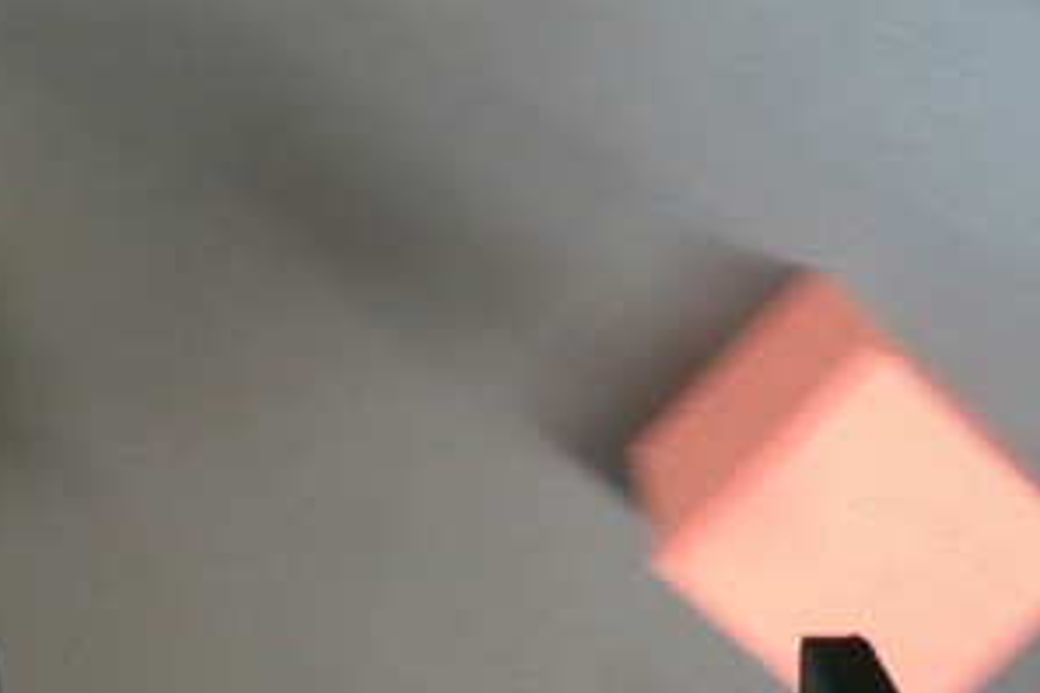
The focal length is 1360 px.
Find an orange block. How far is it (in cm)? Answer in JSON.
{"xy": [821, 495], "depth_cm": 24.3}
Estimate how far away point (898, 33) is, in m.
0.294
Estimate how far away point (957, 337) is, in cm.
30.2
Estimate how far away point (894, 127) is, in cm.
29.7
